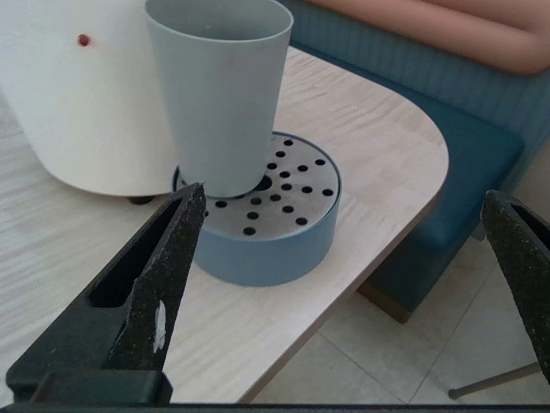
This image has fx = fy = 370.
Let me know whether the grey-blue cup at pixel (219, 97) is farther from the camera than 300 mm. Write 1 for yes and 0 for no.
0

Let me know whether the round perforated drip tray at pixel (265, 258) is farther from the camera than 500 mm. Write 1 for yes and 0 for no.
0

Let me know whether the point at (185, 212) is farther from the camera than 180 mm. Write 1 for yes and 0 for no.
0

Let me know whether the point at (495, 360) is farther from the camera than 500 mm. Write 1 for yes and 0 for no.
1

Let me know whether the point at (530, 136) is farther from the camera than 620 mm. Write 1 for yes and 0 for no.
1

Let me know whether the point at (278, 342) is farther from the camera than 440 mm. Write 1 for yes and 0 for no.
0

